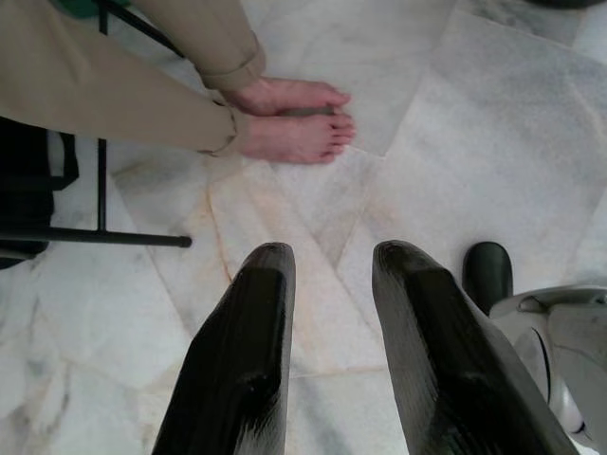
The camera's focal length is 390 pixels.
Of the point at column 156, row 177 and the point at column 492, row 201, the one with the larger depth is the point at column 156, row 177.
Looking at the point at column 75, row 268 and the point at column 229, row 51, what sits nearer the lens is the point at column 229, row 51.
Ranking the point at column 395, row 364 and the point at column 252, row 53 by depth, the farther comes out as the point at column 252, row 53.
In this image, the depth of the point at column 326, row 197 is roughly 70cm.
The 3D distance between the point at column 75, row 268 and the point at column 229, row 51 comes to 64cm.
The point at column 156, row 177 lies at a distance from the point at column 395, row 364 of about 84cm.
